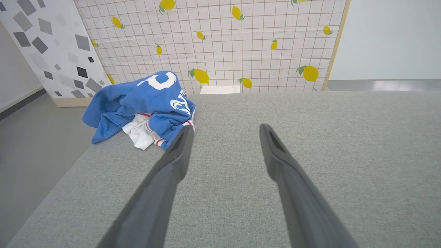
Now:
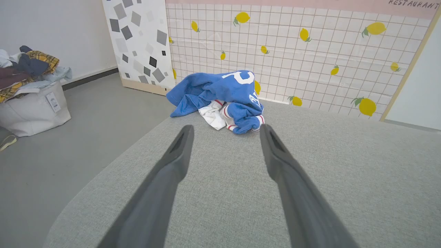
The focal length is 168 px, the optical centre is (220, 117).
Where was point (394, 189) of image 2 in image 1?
[333, 172]
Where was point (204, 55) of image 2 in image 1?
[138, 53]
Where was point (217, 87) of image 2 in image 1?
[130, 100]
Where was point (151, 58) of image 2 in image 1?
[78, 68]
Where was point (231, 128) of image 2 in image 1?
[159, 143]
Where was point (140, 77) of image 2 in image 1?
[73, 92]
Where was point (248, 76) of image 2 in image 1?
[166, 78]
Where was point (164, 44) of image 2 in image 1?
[88, 49]
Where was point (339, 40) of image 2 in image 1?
[271, 13]
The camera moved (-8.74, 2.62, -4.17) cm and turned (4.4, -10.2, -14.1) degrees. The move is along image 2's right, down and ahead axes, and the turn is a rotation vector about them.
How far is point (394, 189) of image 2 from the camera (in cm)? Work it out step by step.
In image 1: (333, 172)
Lens distortion: too large to triangulate
Depth by eye ~ 22.8 cm
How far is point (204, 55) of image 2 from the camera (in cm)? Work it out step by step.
In image 1: (138, 53)
Lens distortion: small
Corrected for the turn = (138, 53) rotated by (-4.4, 10.2, 14.1) degrees = (188, 58)
Shift in x = 188 - 204 = -16 px
Pixels from centre = 188 - 220 = -32 px
Depth = (focal length * move right - pixels from centre * move ahead) / shift = (168 * (-8.74) - (-32) * (-4.17)) / (-16) = (-1468.32 - 133.44) / (-16) = -1601.76 / (-16) = 100.1 cm
